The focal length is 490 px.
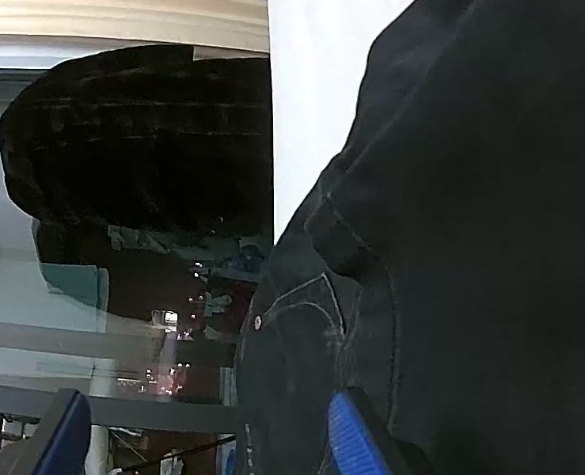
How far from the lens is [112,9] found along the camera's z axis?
1936 mm

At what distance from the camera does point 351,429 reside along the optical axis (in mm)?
110

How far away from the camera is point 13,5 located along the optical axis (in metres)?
1.76

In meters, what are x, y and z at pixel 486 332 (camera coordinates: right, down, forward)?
(0.052, 0.024, 0.120)

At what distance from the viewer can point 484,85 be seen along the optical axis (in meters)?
0.12

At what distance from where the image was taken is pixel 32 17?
177.1cm

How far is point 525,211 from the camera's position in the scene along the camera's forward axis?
0.11m

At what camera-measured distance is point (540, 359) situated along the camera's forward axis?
0.10m

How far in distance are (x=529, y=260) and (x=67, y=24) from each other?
2.19 metres

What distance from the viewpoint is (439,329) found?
13.5 centimetres

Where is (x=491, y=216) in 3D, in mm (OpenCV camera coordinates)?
(53, -6, 122)

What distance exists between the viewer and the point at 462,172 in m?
0.13

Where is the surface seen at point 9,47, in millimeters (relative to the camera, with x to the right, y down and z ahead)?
(-1194, -858, 1754)
